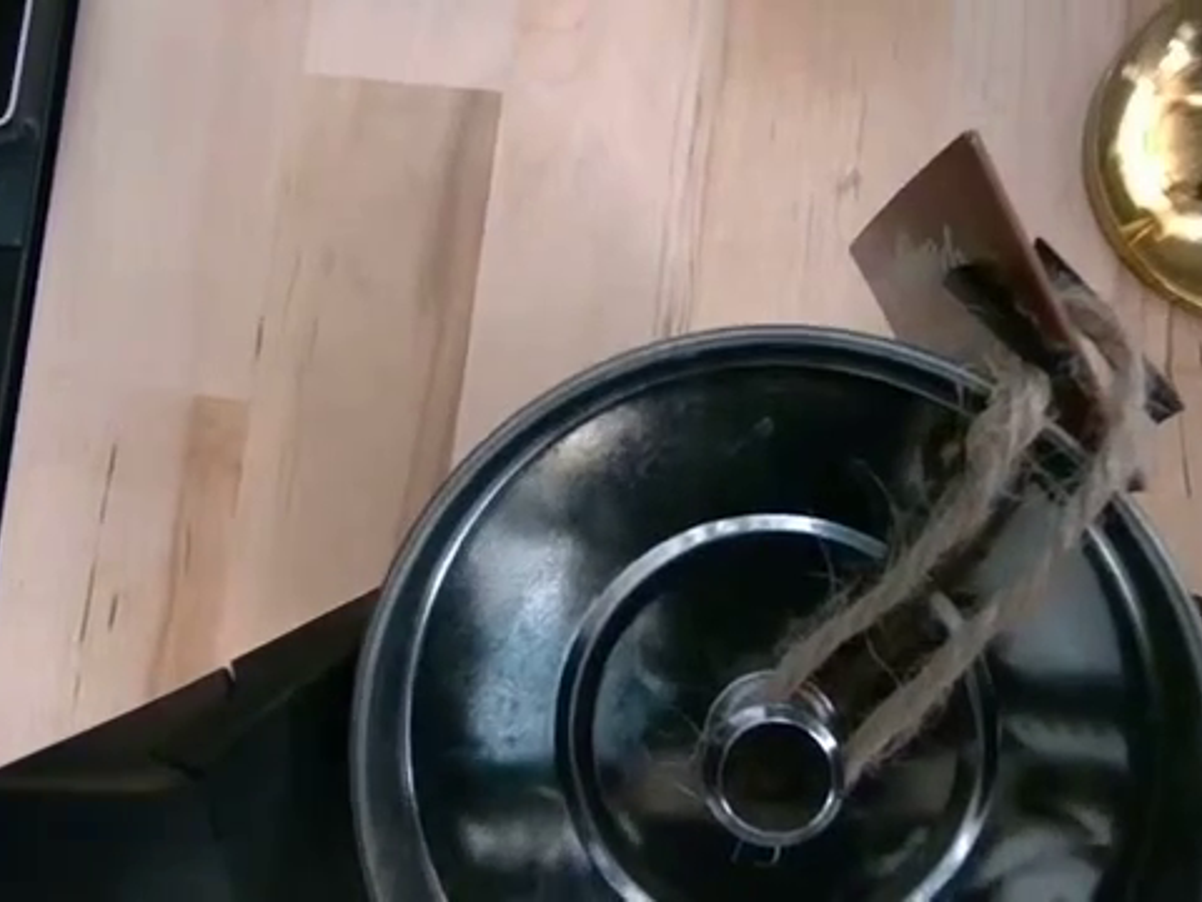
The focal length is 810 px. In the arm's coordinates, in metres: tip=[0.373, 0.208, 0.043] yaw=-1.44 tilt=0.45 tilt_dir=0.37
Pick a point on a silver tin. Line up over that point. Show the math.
Silver tin: pixel (790, 652)
Going straight down, the gripper lands at: (782, 589)
Gap right in the image ≈ 0.002 m
Gap up in the image ≈ -0.003 m
Image right, in the arm's axes = (cos(yaw), sin(yaw)) = (cos(-1.44), sin(-1.44)) = (0.130, -0.991)
Image up, in the arm's axes = (-sin(yaw), cos(yaw)) = (0.991, 0.130)
Move = gap right × image right + gap up × image up = 0.002 × (0.130, -0.991) + (-0.003) × (0.991, 0.130) = (-0.003, -0.002) m
Goal = tip + move = (0.373, 0.208) + (-0.003, -0.002) = (0.370, 0.206) m
Distance to move = √((-0.003)² + (-0.002)²) = 0.004 m
Lined up already (within 0.02 m)? 0.004 < 0.02, so yes
